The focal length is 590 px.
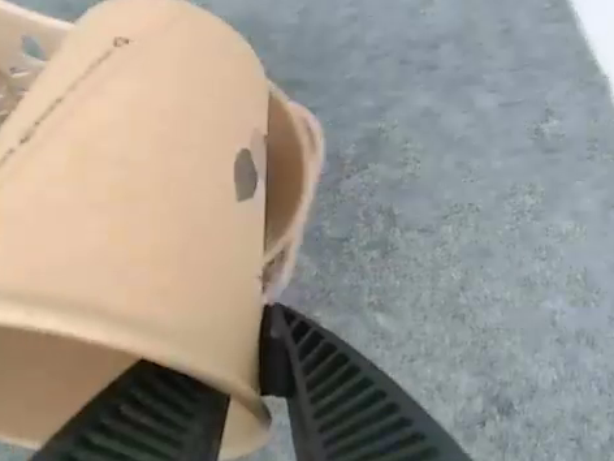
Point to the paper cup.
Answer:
(102,211)

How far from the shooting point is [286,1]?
0.406 meters

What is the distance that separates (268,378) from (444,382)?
272 mm

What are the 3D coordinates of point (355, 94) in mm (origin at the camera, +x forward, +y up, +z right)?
(404, 93, 33)

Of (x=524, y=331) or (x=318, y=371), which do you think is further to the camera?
(x=524, y=331)

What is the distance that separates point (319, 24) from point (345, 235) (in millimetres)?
152

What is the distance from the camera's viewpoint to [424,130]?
1.359 feet

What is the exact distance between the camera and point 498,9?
464 millimetres

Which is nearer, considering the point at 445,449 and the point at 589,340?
the point at 445,449

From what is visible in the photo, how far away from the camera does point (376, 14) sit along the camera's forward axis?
1.400ft

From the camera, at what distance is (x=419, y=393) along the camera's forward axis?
1.192 feet

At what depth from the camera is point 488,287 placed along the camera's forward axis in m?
0.398

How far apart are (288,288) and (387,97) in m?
0.155

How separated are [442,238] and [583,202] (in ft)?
0.407

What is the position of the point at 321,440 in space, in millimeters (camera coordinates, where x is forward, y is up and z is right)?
(93, -33, 2)

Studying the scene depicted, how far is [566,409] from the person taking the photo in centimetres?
39.2

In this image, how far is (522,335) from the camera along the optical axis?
15.60 inches
